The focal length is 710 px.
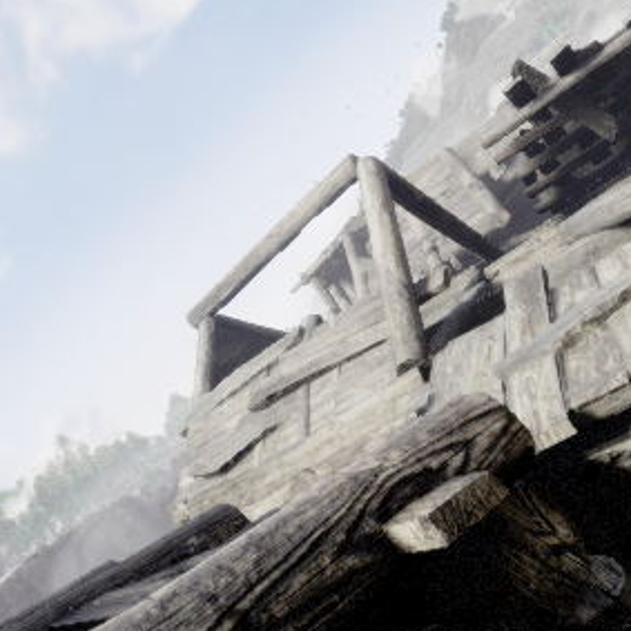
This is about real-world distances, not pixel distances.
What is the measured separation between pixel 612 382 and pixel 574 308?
1464 mm

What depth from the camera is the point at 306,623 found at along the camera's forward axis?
2129mm

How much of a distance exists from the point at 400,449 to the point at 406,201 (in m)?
11.3

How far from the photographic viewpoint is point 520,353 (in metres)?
7.01

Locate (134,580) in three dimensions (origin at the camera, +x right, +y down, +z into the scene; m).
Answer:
(-1.07, 1.55, 4.11)

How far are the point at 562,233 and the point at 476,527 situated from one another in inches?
338

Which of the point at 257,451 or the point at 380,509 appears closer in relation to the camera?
the point at 380,509

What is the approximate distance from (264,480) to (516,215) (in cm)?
1634

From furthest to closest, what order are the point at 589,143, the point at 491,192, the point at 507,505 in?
the point at 491,192 > the point at 589,143 > the point at 507,505

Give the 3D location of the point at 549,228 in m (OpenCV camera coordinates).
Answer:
(4.44, -1.68, 14.20)

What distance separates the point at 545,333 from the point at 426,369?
7.06 feet

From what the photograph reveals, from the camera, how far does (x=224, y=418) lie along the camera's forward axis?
11.7 metres

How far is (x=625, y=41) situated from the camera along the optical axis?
39.3 feet

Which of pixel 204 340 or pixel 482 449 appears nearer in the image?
pixel 482 449

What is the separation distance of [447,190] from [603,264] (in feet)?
55.4

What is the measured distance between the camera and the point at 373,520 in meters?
2.48

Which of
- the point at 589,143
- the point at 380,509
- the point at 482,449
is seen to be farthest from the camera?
the point at 589,143

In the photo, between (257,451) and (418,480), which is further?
(257,451)

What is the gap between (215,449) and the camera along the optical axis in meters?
11.3

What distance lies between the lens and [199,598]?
2037 mm

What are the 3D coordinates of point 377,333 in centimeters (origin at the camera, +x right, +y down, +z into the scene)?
(84, 25, 1010)

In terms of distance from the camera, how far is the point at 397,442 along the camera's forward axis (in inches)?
114

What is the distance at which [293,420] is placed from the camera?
10.3 m
